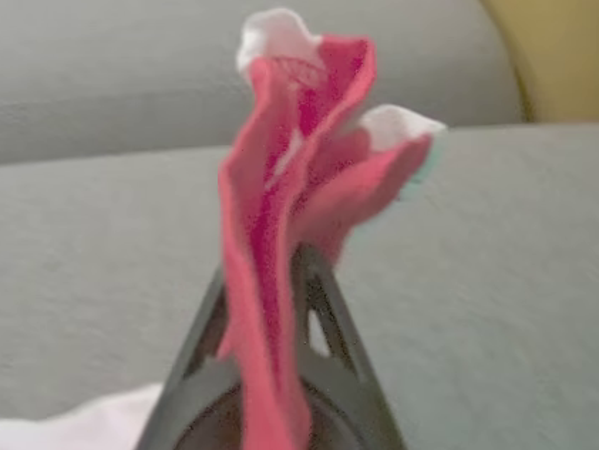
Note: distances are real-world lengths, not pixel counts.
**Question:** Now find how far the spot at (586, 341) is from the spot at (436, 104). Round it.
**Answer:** about 11 inches

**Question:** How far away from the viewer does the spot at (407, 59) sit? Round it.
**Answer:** about 20 inches

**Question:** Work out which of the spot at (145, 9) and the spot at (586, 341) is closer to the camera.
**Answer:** the spot at (586, 341)

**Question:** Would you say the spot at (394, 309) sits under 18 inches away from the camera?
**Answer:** yes

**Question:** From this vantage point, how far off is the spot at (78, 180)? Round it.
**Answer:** about 13 inches

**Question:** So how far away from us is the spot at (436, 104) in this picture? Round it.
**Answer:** about 20 inches

